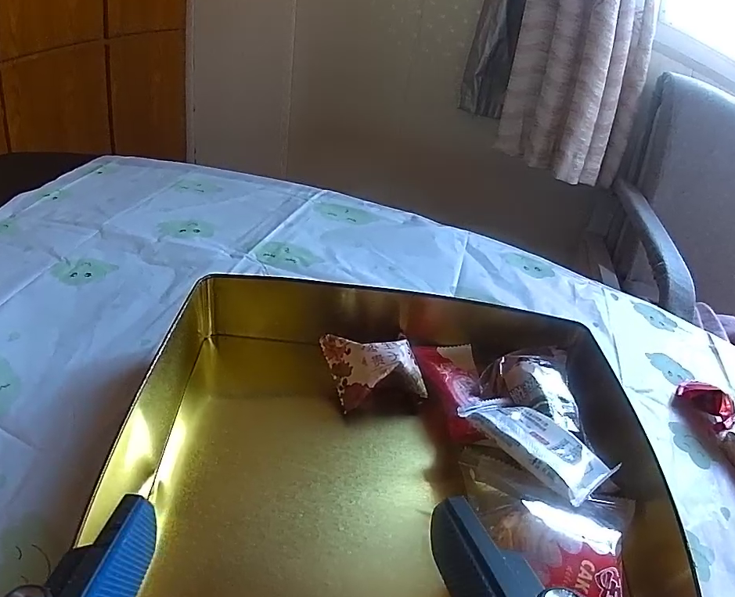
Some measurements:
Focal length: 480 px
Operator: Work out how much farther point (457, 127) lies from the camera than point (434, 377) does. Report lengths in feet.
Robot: 3.4
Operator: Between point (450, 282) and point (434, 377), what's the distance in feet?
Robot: 0.5
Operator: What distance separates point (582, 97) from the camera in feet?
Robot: 3.1
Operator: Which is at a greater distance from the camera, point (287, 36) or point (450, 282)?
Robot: point (287, 36)
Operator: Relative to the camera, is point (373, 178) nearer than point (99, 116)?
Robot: no
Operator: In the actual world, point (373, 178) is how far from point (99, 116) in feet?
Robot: 2.9
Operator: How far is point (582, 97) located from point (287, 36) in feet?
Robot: 3.0
